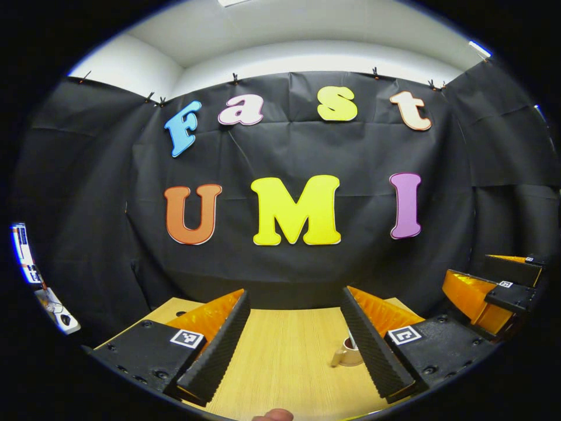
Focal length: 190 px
> So how far away from us is pixel (349, 126) in this picture? Roughly is fine. Write numbers in words.
five hundred sixty-six millimetres
> distance from camera to pixel (158, 249)? Roughly is fine. Write numbers in words.
six hundred twenty-six millimetres
> How far apart are pixel (177, 235) and pixel (339, 221) in real space, point to point? Roughly is fine. Write numbers in words.
five hundred eighty millimetres
> how far away is pixel (241, 146) from the camera in this shot
Roughly is fine. Write numbers in words.
five hundred ninety-nine millimetres
> Determine whether pixel (321, 217) is located at a distance greater than 1000 millimetres from the camera.
no
> Under 1000 millimetres from the camera, pixel (402, 146)?
yes
> Guess how far pixel (177, 235) is from the lens. Roughly is fine. Write numbers in words.
six hundred seventeen millimetres
> Would you say pixel (339, 221) sits under 300 millimetres away from the camera?
no
